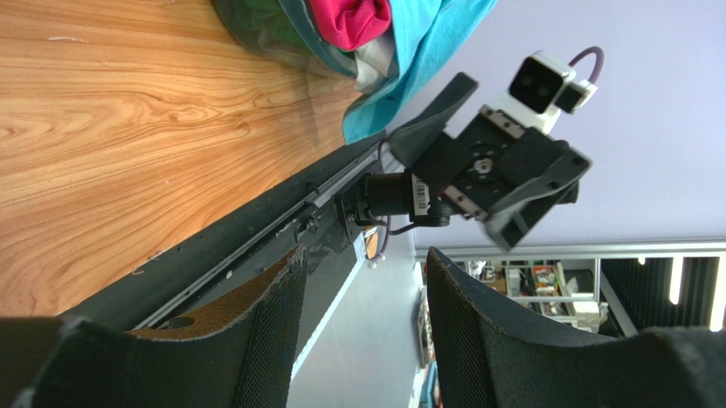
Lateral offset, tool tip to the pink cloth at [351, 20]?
1.2 cm left.

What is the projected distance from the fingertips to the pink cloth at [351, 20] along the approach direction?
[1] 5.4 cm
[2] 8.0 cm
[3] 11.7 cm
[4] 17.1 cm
[4]

